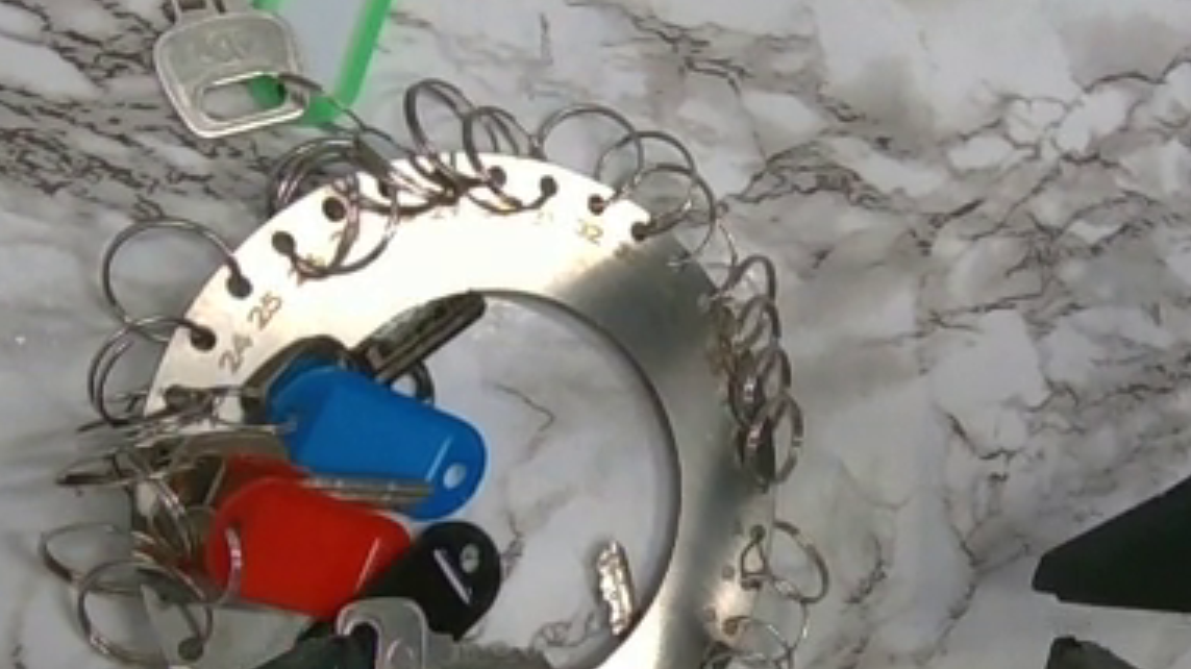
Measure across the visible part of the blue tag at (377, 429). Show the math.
True size ≈ 1.7 cm
Edge pixels: (357, 474), (395, 392)
Size in the image = √((395 − 357)² + (474 − 392)²) = 90 px
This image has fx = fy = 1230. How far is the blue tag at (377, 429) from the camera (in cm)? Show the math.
Depth = focal length × true size ÷ size in the image = 1230 × 1.7 ÷ 90 = 23.2 cm
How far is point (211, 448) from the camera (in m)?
0.205
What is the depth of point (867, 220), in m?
0.311
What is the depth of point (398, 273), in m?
0.235
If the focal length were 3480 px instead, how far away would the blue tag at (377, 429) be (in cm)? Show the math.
Depth = focal length × true size ÷ size in the image = 3480 × 1.7 ÷ 90 = 65.7 cm
